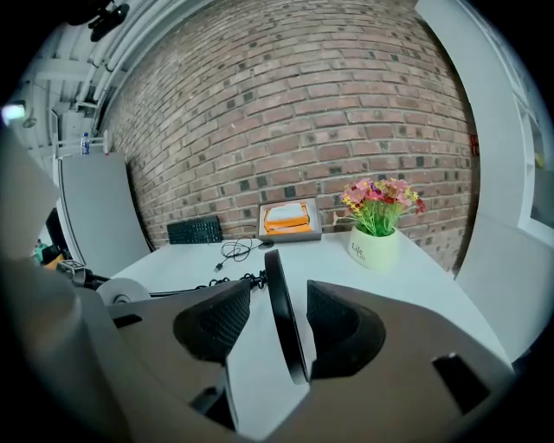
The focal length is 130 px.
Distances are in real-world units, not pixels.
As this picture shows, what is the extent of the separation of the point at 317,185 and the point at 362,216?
0.242m

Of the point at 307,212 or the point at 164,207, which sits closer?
the point at 307,212

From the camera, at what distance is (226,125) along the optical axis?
0.439m

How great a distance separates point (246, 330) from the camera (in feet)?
0.561

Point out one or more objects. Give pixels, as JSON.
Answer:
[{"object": "base disc", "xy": [280, 294]}]

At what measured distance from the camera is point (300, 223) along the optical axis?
0.388 meters

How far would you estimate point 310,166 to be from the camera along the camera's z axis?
1.405 feet

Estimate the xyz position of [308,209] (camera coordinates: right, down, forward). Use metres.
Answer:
(0.093, -0.030, 0.387)

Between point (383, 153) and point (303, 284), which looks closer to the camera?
point (303, 284)

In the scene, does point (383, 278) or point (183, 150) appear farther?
point (183, 150)

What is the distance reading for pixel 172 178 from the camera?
57.7 centimetres

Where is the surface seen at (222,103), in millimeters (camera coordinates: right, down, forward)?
(-225, -479, 410)

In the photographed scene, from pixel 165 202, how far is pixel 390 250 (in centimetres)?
101.1

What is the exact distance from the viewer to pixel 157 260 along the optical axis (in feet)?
1.579

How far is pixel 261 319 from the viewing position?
19.0 cm

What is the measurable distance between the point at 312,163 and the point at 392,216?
1.000 feet

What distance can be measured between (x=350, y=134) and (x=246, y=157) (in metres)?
0.382

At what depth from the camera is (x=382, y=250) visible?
0.725 feet
